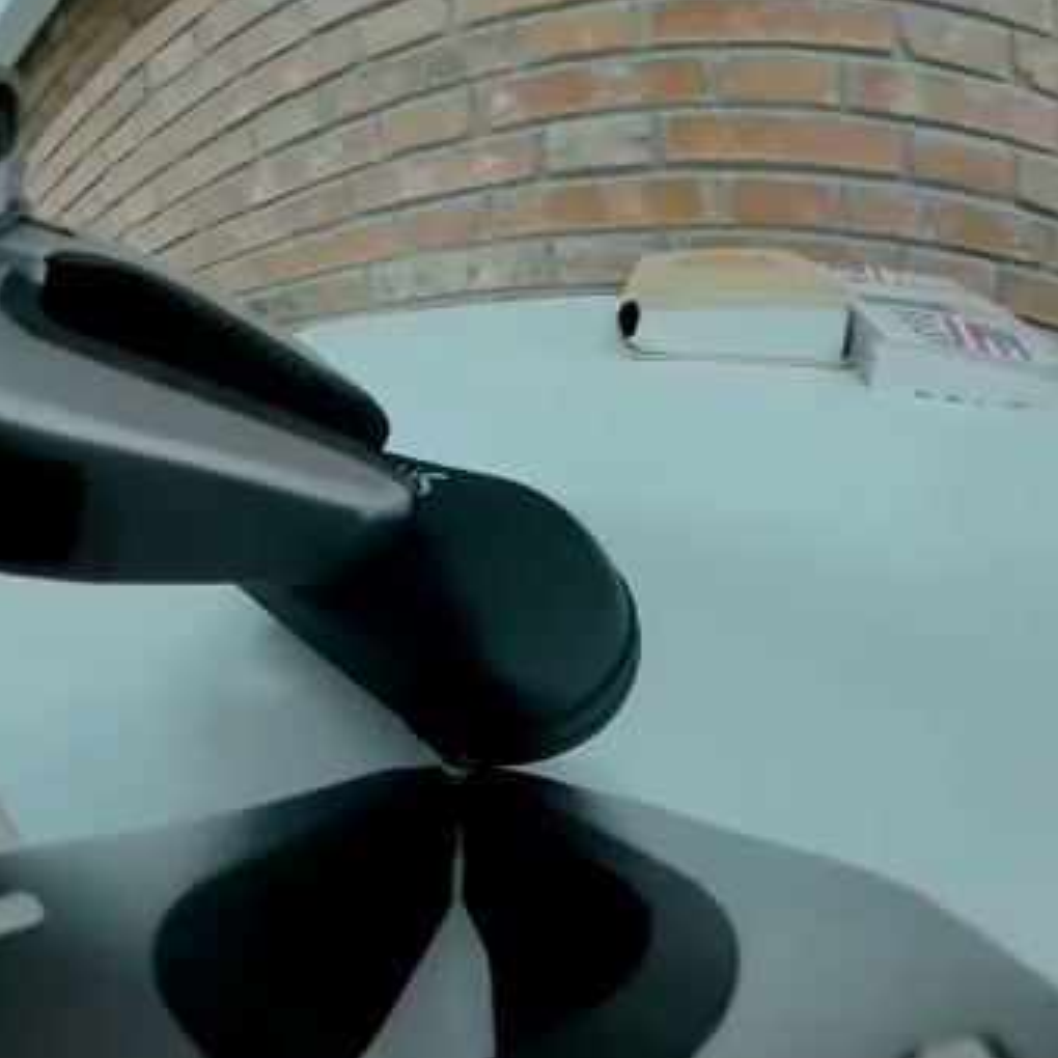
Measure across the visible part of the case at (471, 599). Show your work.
True size ≈ 6.3 cm
Edges: (384, 705), (553, 501)
Apparent size = √((553 − 384)² + (705 − 501)²) = 265 px
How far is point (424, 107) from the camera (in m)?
0.403
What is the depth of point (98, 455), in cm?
5.1
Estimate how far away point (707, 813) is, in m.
0.096
